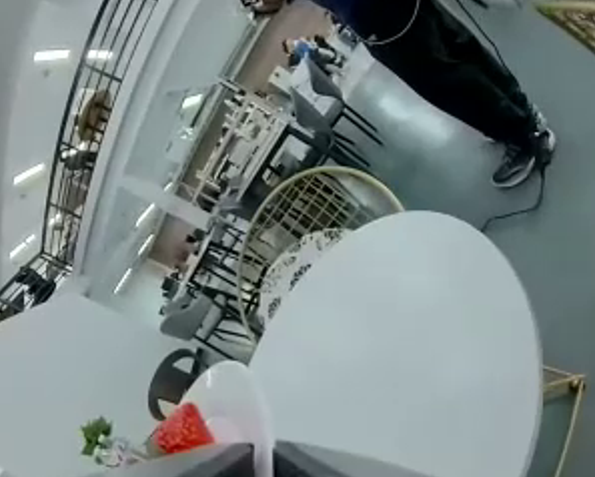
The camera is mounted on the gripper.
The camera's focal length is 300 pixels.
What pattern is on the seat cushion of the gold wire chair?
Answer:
Dark marks on white
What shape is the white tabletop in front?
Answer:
Rounded, like an oval
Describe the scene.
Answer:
A tilted view shows an indoor space with a rounded white table in front and a gold wire chair beside it. More tables and grey chairs stand in the background, and a person in dark trousers and sneakers is at the top right. A red object and some green leaves are near the bottom left.
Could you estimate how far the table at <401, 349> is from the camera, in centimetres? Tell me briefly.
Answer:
27 cm from the camera.
